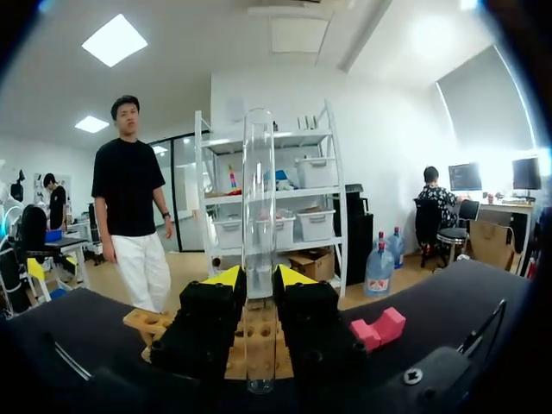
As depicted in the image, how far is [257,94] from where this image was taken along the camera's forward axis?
182.2cm

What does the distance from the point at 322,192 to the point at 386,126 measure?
4.675 feet

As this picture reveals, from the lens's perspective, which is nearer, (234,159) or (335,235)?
(335,235)

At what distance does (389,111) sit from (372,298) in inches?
85.72

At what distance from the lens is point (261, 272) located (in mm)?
104

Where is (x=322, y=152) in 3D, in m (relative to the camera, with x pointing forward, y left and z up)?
(1.821, -0.601, 0.518)

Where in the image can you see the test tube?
[260, 242]

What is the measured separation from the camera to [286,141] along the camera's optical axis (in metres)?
1.586

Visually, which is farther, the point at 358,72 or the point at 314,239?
the point at 358,72

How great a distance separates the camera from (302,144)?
1739mm

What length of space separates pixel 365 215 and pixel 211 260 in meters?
1.430

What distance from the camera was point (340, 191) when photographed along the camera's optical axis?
53.91 inches

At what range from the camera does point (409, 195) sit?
1766 mm

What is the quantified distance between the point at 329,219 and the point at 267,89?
157.6 centimetres

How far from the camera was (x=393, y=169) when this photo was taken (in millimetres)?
1779

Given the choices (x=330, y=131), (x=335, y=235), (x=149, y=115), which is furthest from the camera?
(x=149, y=115)

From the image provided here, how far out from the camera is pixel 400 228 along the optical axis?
1804 millimetres

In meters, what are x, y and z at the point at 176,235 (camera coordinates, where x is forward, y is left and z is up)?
(3.280, 1.764, -0.675)
